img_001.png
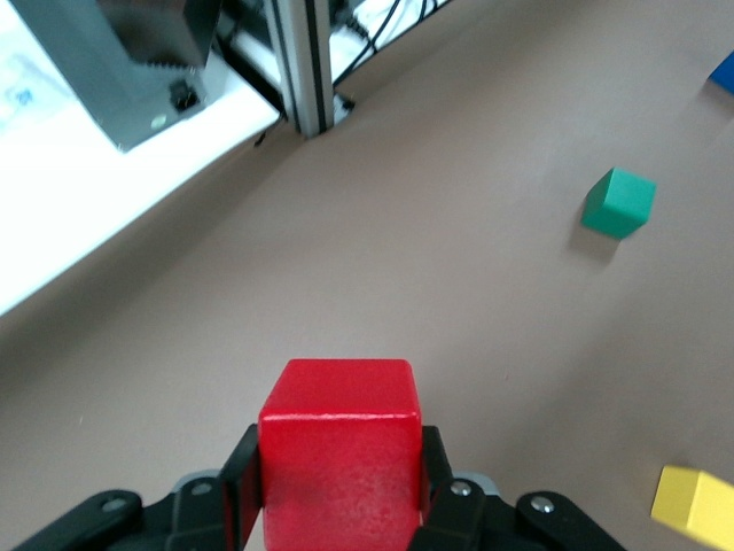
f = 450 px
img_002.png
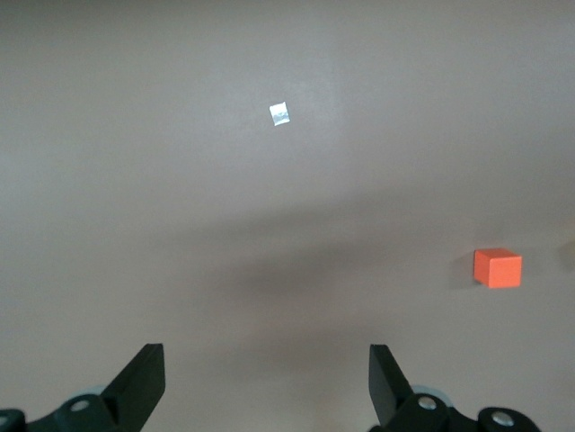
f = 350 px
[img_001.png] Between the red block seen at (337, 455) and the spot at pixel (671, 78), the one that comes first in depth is the red block seen at (337, 455).
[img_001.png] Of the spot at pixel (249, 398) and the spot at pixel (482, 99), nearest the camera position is the spot at pixel (249, 398).
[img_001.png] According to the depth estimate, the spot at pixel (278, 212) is 0.489 m from the camera.
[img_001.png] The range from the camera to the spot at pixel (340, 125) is 0.528 m.
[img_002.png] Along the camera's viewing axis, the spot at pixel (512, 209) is 0.566 m out.
